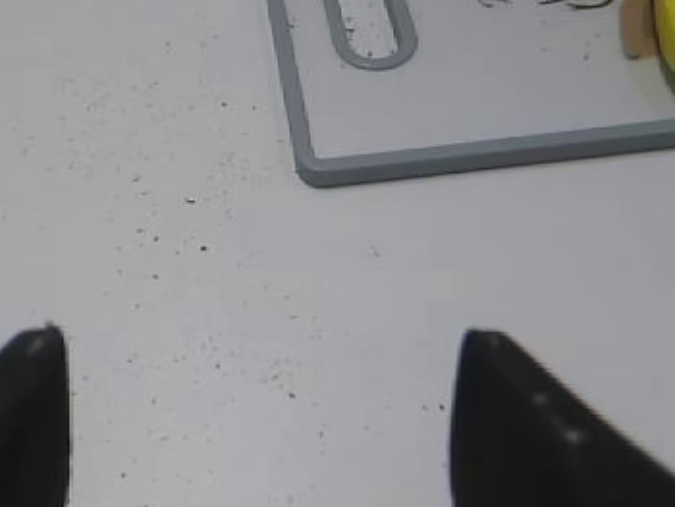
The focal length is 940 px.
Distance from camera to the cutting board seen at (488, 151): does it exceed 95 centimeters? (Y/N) N
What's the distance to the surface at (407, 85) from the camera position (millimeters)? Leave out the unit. 437
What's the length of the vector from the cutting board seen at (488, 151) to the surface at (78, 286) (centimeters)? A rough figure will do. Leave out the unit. 18
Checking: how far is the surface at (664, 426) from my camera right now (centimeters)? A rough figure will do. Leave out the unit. 36
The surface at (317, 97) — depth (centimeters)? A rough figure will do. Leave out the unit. 43
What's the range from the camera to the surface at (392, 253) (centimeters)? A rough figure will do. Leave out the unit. 40
